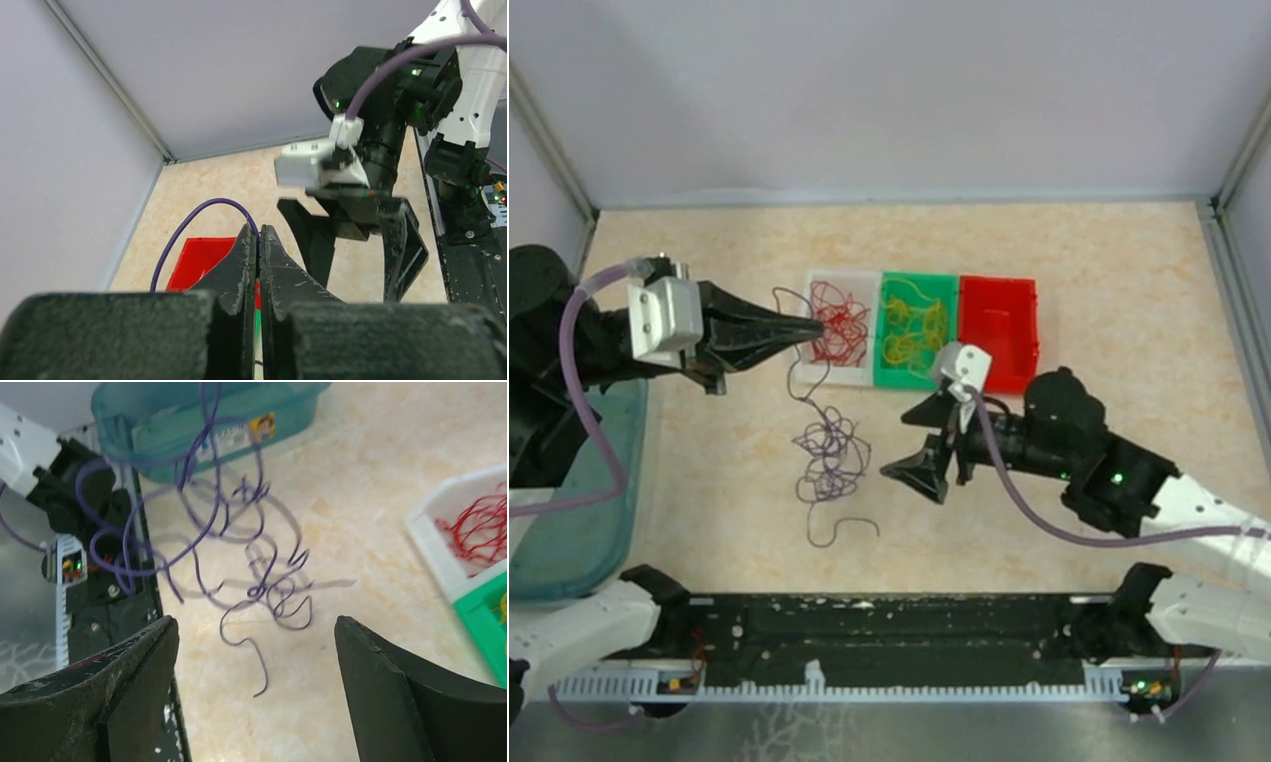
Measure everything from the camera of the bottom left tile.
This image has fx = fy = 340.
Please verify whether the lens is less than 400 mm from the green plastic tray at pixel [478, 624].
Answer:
Yep
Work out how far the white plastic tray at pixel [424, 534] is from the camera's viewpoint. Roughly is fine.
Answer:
38 cm
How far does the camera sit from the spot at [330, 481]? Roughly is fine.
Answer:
50 cm
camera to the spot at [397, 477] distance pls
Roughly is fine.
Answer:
48 cm
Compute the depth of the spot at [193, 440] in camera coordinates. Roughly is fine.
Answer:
48 cm
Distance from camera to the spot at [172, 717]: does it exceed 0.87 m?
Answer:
Nope
